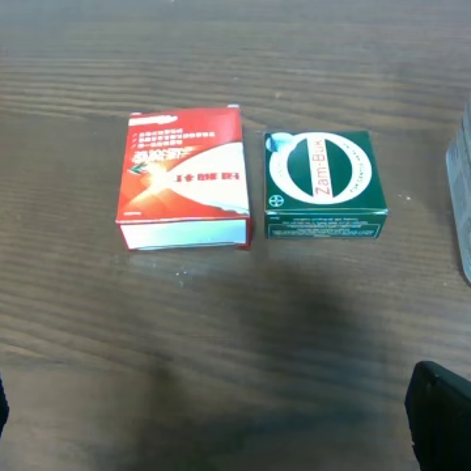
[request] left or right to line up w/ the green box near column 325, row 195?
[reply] Easy: right.
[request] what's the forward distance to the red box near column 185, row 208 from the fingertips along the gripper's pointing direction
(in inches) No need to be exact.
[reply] I'd say 5 in.
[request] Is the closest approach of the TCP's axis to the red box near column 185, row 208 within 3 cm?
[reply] Yes
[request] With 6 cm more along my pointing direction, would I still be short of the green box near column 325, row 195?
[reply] Yes
